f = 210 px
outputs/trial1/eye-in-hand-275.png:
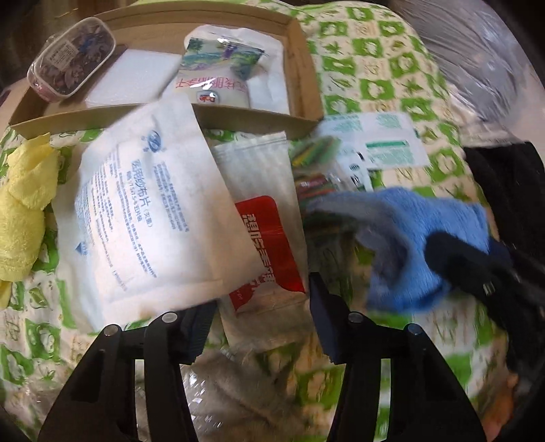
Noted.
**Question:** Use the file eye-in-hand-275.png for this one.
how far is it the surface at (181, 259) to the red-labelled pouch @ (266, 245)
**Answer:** 4.3 centimeters

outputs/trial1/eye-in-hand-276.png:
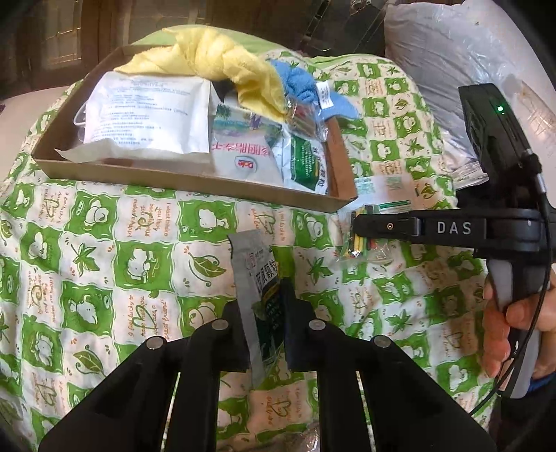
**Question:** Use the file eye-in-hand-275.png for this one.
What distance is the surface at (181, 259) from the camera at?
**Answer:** 9.5 centimeters

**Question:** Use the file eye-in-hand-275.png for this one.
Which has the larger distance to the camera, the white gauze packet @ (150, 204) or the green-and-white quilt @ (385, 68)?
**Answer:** the green-and-white quilt

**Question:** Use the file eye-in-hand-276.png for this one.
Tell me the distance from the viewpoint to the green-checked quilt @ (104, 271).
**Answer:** 11.7 centimeters

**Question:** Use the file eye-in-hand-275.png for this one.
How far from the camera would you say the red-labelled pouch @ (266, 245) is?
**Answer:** 10.7 centimeters

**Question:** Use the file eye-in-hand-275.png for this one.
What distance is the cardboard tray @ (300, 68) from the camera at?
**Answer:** 17.4 centimeters

